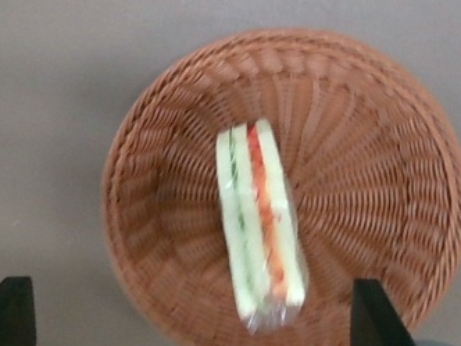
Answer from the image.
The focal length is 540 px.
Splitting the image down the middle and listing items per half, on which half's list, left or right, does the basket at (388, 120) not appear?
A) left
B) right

A

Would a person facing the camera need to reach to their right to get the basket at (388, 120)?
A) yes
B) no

B

